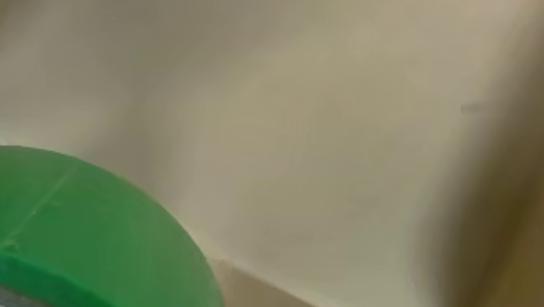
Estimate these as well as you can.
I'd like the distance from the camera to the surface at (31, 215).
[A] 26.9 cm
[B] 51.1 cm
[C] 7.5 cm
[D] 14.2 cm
C
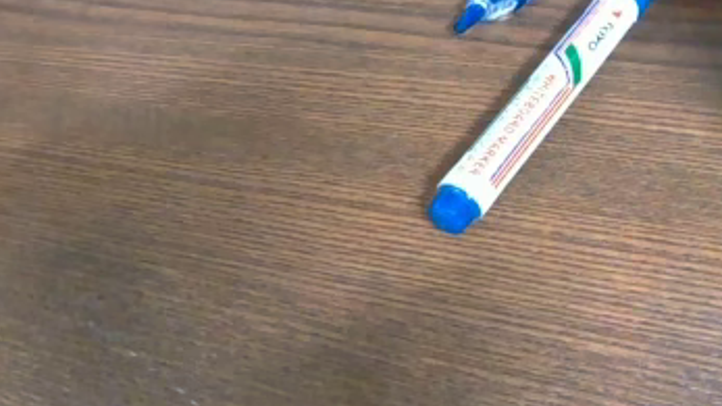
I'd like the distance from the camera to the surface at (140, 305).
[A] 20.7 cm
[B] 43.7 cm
A
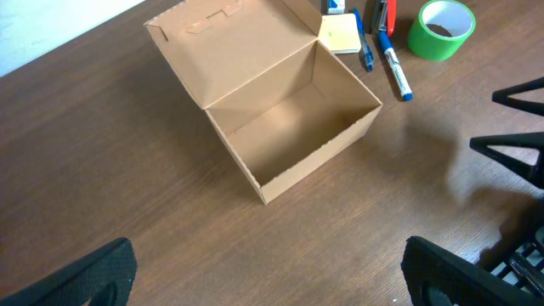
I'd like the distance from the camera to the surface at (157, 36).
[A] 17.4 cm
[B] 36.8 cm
B
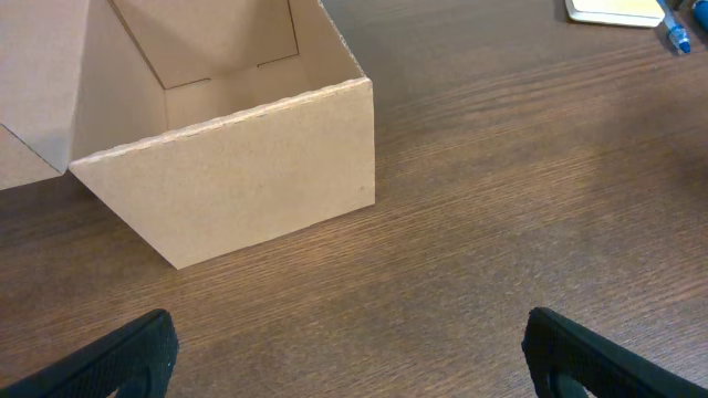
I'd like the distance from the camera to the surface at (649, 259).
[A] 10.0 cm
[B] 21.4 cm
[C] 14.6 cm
B
